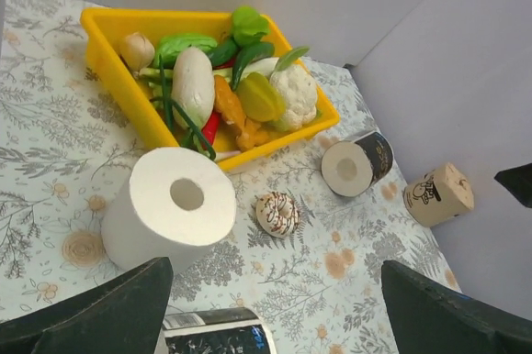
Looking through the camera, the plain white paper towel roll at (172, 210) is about 33 cm away.
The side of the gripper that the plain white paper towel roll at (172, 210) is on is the left.
